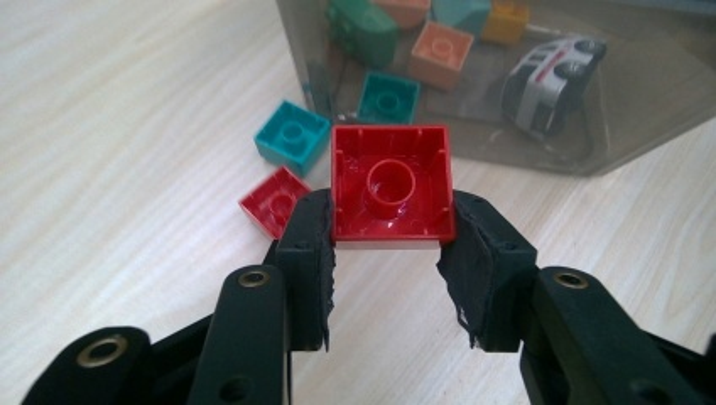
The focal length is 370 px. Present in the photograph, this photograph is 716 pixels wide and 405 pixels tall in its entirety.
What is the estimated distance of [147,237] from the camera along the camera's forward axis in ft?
0.668

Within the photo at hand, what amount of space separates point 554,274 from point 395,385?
13.2cm

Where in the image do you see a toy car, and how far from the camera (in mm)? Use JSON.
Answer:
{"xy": [551, 71], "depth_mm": 146}

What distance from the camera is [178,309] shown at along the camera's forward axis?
0.621ft

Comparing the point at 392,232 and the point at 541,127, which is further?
the point at 541,127

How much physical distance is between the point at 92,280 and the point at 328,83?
163 mm

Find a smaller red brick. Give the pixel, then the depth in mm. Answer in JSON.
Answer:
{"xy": [276, 201], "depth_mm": 193}

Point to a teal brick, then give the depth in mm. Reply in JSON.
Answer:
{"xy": [291, 134], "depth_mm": 213}

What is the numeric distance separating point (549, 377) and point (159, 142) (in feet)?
0.774

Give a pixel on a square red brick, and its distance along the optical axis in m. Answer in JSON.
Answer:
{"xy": [389, 183], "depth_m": 0.113}

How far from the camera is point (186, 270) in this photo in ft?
0.647

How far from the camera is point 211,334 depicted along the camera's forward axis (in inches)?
2.26

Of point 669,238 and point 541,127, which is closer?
point 541,127

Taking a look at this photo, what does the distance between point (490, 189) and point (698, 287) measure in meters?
0.124

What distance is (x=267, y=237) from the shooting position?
0.676 ft

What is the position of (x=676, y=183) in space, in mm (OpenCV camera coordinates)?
(200, -12, 228)

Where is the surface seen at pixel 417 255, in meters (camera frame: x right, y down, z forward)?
(0.033, 0.029, 0.204)

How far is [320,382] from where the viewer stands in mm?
178

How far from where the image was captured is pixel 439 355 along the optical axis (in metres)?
0.185

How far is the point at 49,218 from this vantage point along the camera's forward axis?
206mm

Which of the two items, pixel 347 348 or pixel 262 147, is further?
pixel 262 147
